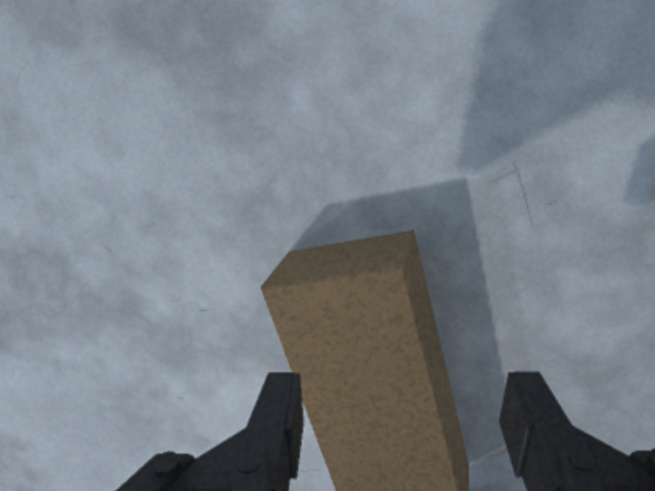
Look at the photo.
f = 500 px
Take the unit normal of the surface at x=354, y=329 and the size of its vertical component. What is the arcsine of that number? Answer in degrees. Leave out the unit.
90
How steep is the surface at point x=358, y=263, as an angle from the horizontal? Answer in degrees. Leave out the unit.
90
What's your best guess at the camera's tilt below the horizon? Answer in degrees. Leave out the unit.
62
